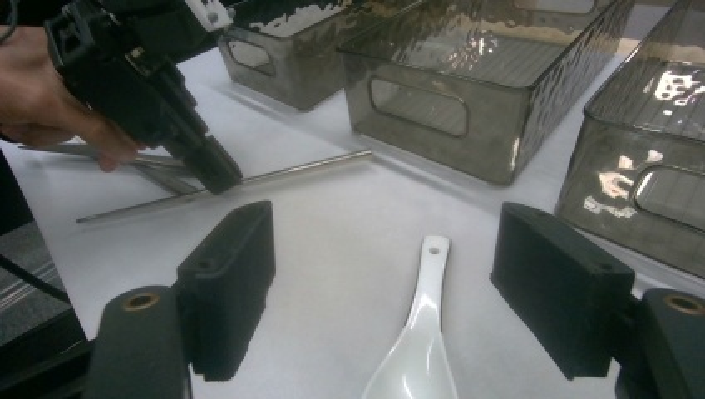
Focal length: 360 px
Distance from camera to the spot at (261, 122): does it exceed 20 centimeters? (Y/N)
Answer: Y
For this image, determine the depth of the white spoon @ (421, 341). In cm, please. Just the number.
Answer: 18
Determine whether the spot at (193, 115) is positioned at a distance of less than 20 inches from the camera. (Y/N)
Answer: Y
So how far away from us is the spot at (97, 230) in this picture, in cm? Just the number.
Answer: 28
